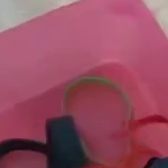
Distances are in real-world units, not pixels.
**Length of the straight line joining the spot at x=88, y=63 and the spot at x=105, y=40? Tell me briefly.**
My estimate is 2.3 centimetres.

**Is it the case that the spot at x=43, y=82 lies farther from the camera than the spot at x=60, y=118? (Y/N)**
Y.

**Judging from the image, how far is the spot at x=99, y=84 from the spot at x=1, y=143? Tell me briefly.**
Best guess: 7.7 centimetres.

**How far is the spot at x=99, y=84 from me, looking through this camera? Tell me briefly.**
That's 27.0 centimetres.

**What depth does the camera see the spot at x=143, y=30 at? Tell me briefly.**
Around 24.0 centimetres.

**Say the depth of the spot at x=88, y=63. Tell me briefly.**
Maybe 26.9 centimetres.

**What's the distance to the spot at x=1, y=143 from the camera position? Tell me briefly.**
Roughly 25.7 centimetres.

